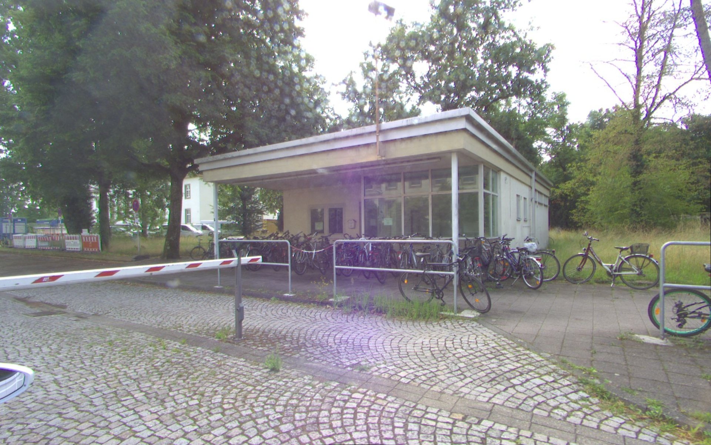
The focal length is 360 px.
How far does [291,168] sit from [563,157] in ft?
122

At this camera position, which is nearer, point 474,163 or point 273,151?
point 474,163

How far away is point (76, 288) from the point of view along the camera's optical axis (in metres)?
10.6

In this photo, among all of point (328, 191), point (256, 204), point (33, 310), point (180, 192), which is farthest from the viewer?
point (256, 204)

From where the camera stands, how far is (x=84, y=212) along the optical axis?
31.3m

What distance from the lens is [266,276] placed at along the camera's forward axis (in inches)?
426

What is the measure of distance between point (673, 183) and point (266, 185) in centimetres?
2221

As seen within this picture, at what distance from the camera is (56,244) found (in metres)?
26.5

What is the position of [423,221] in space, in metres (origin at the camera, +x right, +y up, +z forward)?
(2.79, 0.33, 15.06)

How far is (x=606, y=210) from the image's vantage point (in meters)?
26.8

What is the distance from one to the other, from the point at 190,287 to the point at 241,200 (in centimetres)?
3588

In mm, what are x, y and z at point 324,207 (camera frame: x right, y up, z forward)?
(-1336, 893, 15322)

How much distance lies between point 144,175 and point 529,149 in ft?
68.4

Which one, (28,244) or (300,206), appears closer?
(300,206)

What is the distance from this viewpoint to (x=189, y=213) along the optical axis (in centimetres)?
5758

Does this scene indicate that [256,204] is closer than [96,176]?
No

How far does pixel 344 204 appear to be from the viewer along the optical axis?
14733mm

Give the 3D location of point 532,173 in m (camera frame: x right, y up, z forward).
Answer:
(7.75, 2.35, 15.93)

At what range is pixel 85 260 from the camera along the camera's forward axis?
18735 millimetres

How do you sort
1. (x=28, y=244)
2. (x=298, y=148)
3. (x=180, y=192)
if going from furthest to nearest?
1. (x=28, y=244)
2. (x=180, y=192)
3. (x=298, y=148)

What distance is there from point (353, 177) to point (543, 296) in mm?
6983

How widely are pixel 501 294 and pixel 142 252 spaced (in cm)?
1928

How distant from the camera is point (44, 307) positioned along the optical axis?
8.30 m
